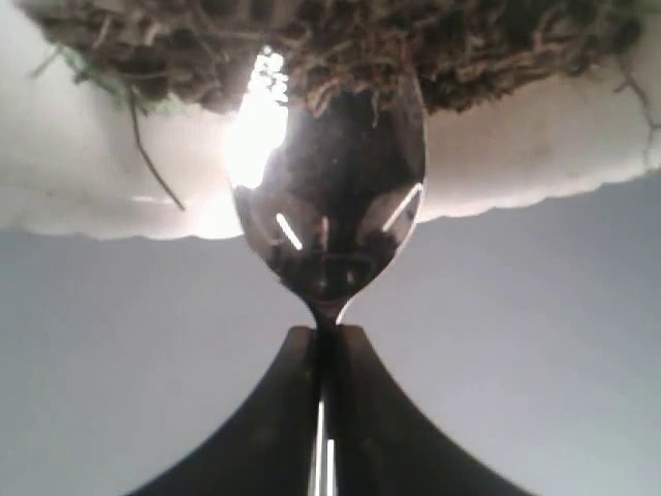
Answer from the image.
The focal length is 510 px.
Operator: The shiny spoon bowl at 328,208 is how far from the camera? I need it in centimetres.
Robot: About 10.8 cm
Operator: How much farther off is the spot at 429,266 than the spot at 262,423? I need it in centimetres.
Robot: About 51.8 cm
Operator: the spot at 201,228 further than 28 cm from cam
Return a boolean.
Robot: False
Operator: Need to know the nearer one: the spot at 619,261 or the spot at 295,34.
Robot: The spot at 295,34
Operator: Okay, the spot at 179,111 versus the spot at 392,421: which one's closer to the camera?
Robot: The spot at 392,421
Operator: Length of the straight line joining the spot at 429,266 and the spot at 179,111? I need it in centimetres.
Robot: About 49.9 cm
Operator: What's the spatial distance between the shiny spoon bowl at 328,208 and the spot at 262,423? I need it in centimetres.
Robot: About 4.7 cm
